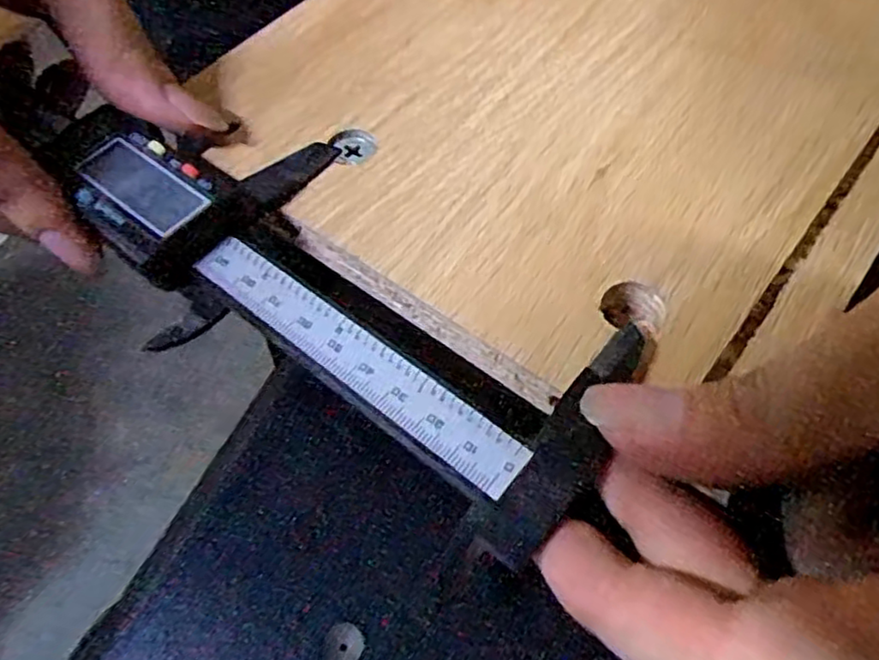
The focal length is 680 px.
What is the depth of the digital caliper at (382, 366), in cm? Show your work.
Endpoints: (96, 108), (591, 491)
Real size ~ 15.8 cm
Size in the image = sqrt((591 - 96)**2 + (491 - 108)**2) = 626 px
Distance from the camera = focal length * real size / size in the image = 680 * 15.8 / 626 = 17.2 cm
